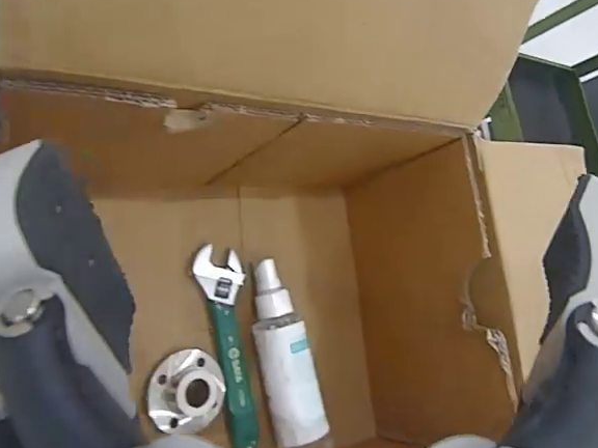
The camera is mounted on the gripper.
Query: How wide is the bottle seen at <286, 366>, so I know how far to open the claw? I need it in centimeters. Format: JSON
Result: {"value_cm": 3.8}
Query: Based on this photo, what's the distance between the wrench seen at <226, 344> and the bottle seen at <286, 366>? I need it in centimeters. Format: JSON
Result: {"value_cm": 4.7}
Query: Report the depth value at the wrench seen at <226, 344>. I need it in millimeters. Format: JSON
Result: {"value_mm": 360}
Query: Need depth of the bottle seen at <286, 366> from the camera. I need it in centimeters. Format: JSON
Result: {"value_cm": 34.9}
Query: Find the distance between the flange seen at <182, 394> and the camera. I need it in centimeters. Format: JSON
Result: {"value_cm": 32.8}
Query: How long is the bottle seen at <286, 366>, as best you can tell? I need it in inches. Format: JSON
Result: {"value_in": 5.2}
